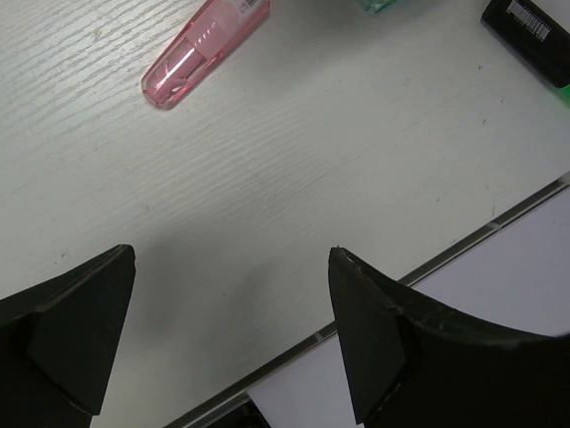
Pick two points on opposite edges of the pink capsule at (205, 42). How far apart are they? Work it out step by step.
Physical size ≈ 2.7 cm
Edge pixels: (185, 25), (224, 59)
Apparent size = √((224 - 185)² + (59 - 25)²) = 52 px
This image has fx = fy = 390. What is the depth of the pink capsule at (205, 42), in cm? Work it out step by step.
Distance = focal length · physical size / apparent size = 390 · 2.7 / 52 = 20.2 cm
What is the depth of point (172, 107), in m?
0.22
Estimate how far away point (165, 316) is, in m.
0.25
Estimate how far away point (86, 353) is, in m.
0.11
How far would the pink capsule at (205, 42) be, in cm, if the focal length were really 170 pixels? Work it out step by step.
Distance = focal length · physical size / apparent size = 170 · 2.7 / 52 = 8.8 cm
